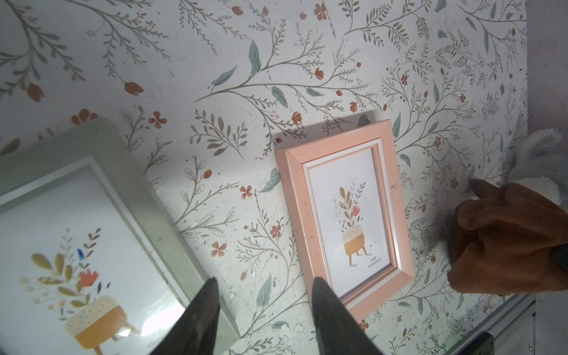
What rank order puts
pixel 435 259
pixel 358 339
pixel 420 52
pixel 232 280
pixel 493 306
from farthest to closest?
1. pixel 493 306
2. pixel 435 259
3. pixel 420 52
4. pixel 232 280
5. pixel 358 339

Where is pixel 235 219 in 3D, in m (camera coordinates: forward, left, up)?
(0.174, 0.032, -0.036)

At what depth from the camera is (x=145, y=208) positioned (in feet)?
0.475

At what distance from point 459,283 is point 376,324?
0.129 metres

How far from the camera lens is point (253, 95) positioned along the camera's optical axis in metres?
0.173

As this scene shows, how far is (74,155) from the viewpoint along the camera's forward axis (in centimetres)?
13.0

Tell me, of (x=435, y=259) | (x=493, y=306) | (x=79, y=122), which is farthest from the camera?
(x=493, y=306)

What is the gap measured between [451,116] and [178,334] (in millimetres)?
381

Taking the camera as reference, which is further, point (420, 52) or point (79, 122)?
point (420, 52)

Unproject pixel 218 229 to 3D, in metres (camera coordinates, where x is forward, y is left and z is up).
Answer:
(0.169, 0.046, -0.042)

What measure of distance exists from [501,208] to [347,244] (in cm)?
21.6

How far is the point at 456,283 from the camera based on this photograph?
275mm

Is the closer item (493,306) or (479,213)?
(479,213)

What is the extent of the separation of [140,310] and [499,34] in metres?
0.587

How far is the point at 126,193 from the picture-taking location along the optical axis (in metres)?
0.140

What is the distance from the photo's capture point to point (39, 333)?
0.408 ft

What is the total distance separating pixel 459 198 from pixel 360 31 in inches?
11.18

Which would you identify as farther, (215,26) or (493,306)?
(493,306)

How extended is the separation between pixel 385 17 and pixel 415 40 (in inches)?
2.12

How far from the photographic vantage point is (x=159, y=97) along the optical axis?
14.7cm

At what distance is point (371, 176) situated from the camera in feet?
0.737

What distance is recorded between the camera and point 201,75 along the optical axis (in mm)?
157

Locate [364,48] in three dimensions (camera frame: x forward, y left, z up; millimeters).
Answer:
(213, -98, 127)
